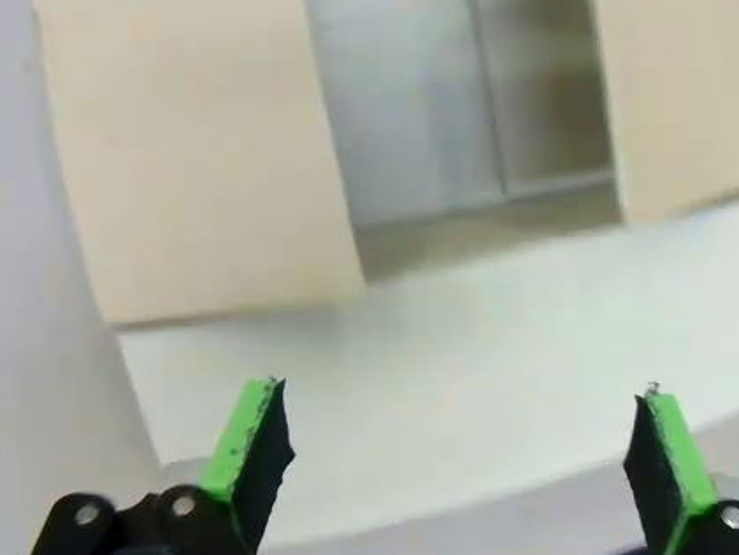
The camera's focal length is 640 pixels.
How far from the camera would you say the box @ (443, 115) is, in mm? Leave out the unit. 372
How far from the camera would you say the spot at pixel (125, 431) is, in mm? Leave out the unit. 398
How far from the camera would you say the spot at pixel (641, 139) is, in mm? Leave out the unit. 251
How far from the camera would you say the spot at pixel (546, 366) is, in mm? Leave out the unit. 299
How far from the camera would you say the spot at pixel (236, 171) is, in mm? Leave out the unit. 241
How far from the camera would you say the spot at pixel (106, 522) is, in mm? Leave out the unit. 93
